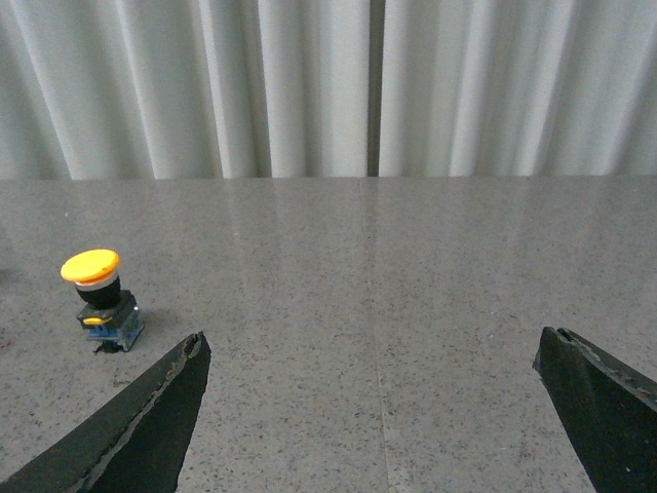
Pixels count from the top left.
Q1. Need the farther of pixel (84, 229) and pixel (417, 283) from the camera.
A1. Looks like pixel (84, 229).

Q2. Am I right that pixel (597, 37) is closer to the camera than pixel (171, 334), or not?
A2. No.

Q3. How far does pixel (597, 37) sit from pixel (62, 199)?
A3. The distance is about 81.6 cm.

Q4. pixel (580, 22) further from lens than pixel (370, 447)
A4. Yes.

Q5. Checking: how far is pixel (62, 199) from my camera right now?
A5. The camera is 59.9 cm from pixel (62, 199).

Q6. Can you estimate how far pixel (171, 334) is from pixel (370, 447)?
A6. Best guess: 19.0 cm.

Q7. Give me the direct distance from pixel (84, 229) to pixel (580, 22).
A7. I'd say 73.5 cm.

